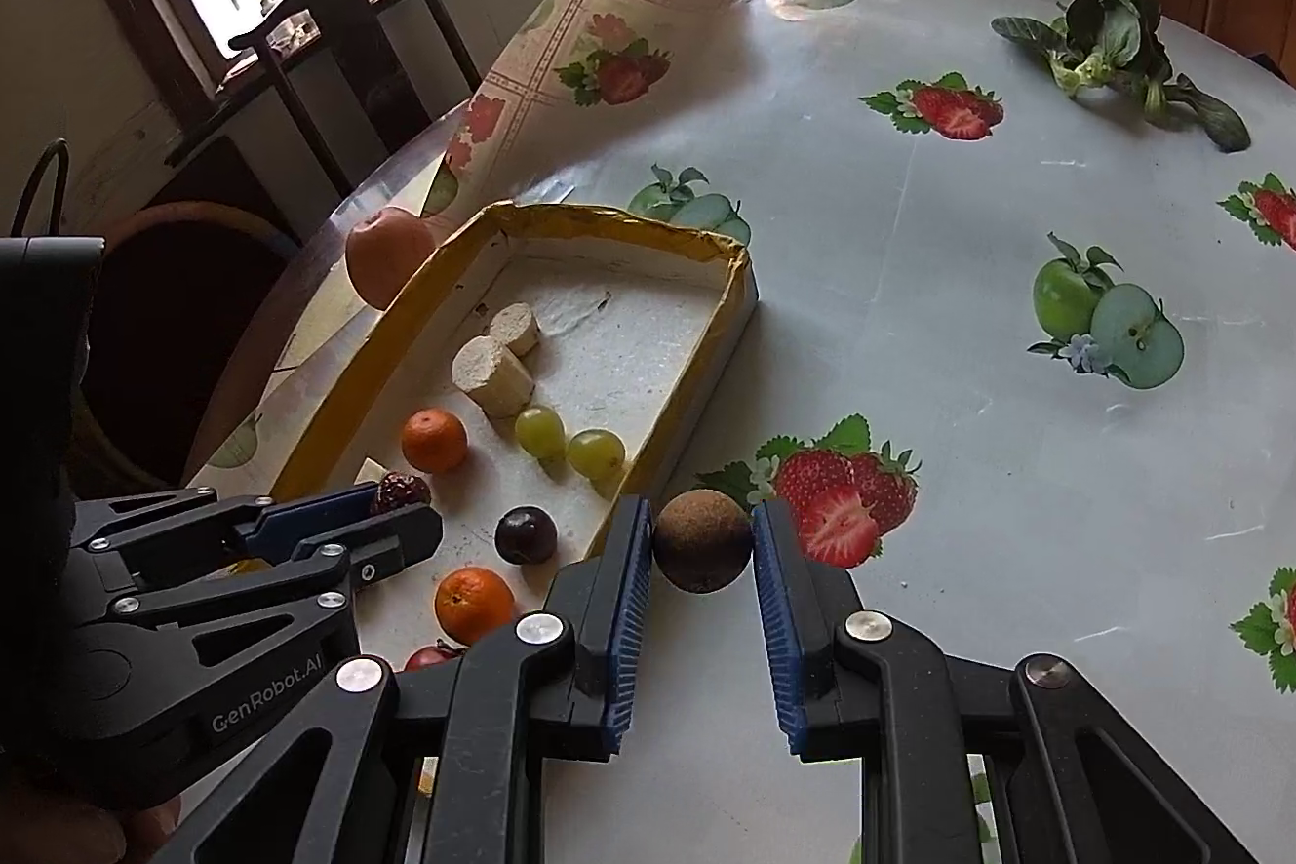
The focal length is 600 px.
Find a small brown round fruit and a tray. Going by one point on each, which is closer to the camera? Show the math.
Small brown round fruit: pixel (700, 530), depth ≈ 11.6 cm
Tray: pixel (641, 306), depth ≈ 33.8 cm
Compare the depths: 11.6 < 33.8
Answer: small brown round fruit
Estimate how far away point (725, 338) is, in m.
0.289
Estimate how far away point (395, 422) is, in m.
0.326
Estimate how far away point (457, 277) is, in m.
0.355
